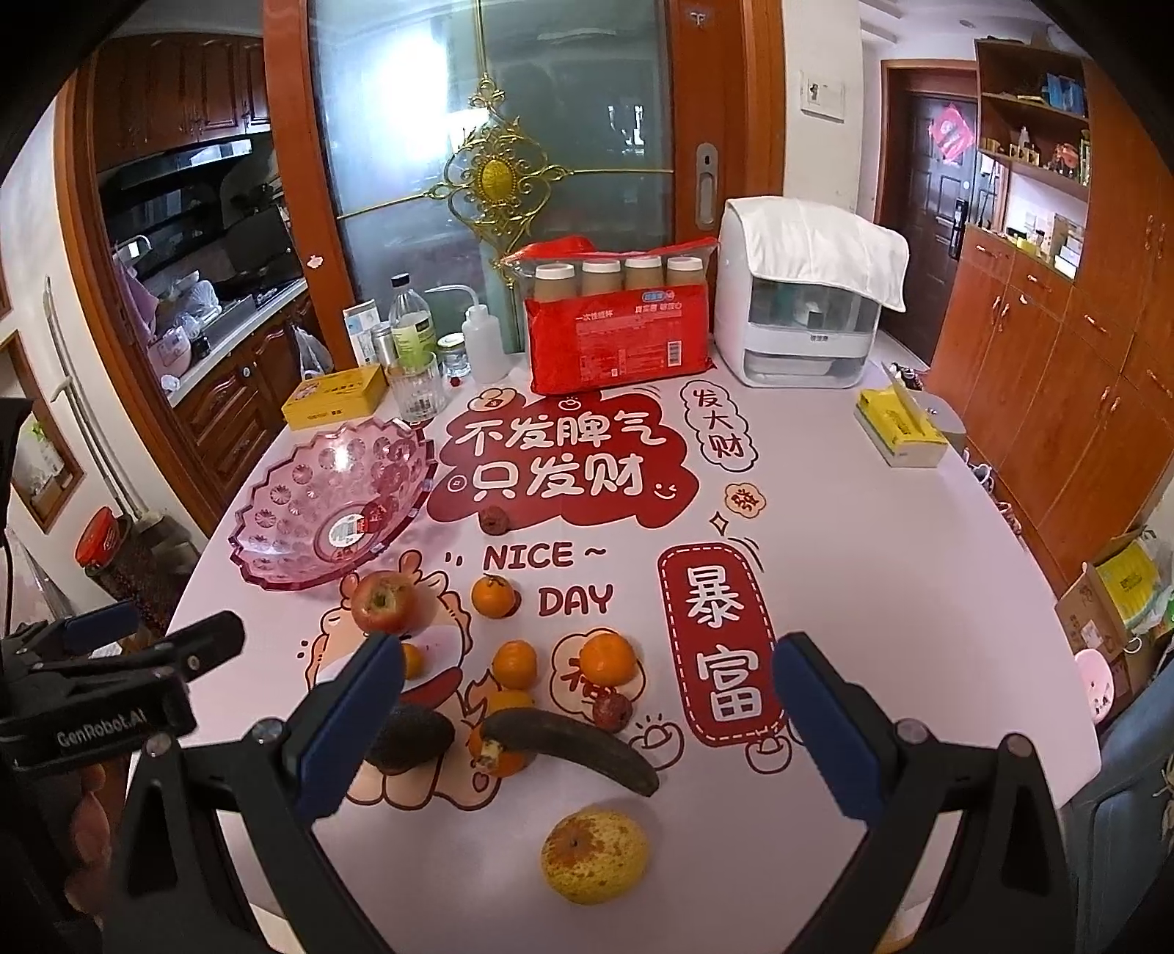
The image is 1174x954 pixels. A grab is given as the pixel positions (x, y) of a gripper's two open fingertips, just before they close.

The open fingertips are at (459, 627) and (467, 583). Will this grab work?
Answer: No

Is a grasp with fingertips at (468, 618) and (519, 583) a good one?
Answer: Yes

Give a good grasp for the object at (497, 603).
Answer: [[457, 608], [534, 600]]

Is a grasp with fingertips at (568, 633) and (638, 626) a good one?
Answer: No

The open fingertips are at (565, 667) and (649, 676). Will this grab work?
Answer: Yes

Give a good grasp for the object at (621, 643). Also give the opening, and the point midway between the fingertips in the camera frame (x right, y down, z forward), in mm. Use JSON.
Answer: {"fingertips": [[569, 668], [647, 665]], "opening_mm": 66, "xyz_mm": [16, 135, 360]}

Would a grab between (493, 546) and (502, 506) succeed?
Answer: Yes

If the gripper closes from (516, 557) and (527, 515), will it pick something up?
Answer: No

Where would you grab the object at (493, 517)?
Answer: [[478, 549], [517, 507]]

